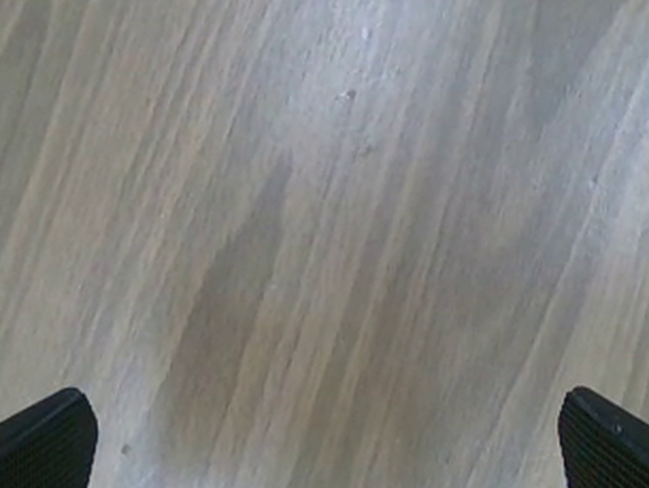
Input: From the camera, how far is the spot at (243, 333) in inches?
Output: approx. 9.3 inches
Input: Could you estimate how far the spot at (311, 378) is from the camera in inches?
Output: approx. 9.3 inches
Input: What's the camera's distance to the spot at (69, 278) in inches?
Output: approx. 9.3 inches
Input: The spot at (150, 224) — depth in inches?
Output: approx. 9.4 inches
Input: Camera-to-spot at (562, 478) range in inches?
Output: approx. 9.2 inches
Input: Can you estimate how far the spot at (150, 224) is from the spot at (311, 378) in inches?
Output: approx. 2.5 inches
